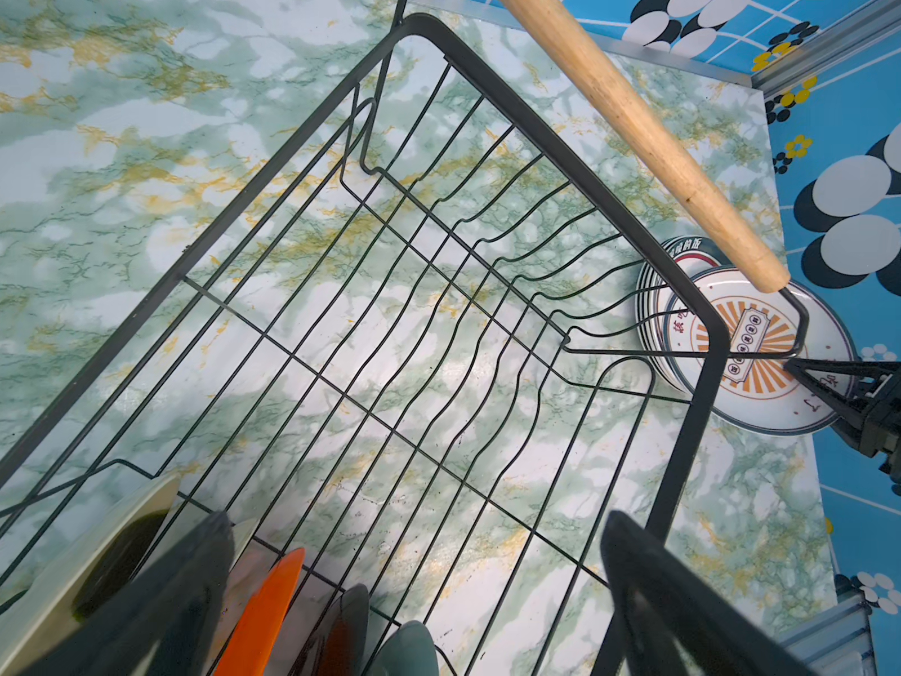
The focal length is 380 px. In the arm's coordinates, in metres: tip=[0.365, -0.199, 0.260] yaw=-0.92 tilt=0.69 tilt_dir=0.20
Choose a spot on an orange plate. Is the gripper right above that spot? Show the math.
Orange plate: pixel (246, 656)
Where the gripper would land: (313, 419)
Error right in the picture: about -0.040 m
Error up in the picture: about -0.095 m
Picture right, in the arm's axes = (cos(yaw), sin(yaw)) = (cos(-0.92), sin(-0.92)) = (0.606, -0.796)
Picture up, in the arm's axes = (-sin(yaw), cos(yaw)) = (0.796, 0.606)
Move = error right * picture right + error up * picture up = -0.040 * (0.606, -0.796) + (-0.095) * (0.796, 0.606) = (-0.100, -0.026) m
Target = tip + move = (0.365, -0.199) + (-0.100, -0.026) = (0.265, -0.225) m
Length of the move = sqrt((-0.100)^2 + (-0.026)^2) = 0.103 m
Lined up (within 0.02 m)? 0.103 >= 0.02, so no
